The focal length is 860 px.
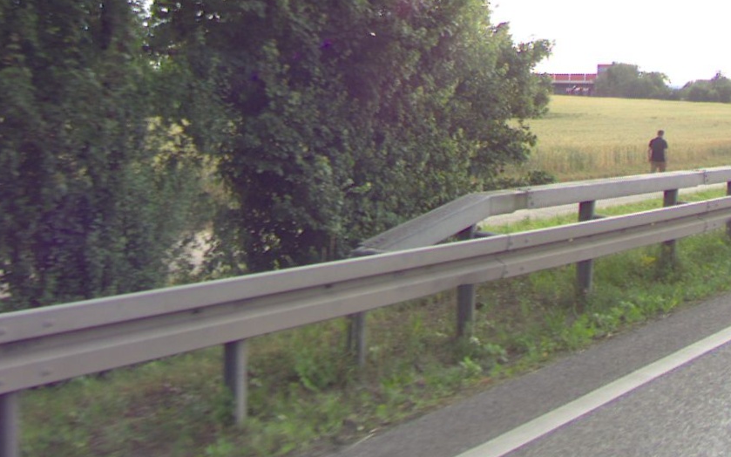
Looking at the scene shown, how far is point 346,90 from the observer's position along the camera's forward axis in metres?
8.41

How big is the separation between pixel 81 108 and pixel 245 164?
1.96 m

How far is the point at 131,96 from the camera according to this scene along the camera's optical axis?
6591mm

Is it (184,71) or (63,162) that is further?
(184,71)

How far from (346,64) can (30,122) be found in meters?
3.68

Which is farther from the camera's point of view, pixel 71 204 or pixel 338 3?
pixel 338 3

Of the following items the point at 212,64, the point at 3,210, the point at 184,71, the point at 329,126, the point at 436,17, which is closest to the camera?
the point at 3,210

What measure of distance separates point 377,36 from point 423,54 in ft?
3.79

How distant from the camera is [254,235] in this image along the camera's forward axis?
8.58 metres

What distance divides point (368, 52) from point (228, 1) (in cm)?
186

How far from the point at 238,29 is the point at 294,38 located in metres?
0.57

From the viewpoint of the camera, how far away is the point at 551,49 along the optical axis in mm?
11928

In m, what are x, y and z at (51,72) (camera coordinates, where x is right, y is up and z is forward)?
(-2.28, 1.08, 6.02)

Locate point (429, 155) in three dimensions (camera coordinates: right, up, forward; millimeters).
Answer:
(643, 744, 9448)

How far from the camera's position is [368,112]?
861cm

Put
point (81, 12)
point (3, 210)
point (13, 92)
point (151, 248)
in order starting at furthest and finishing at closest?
point (151, 248), point (81, 12), point (3, 210), point (13, 92)

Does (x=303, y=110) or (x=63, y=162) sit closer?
(x=63, y=162)

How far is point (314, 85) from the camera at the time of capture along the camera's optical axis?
334 inches

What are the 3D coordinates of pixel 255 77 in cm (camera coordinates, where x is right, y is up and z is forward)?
(-97, 130, 775)

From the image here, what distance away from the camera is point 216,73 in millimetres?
7100

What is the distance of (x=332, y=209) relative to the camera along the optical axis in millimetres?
8821

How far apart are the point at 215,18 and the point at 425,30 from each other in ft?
6.31

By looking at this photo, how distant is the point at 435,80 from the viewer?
30.3ft
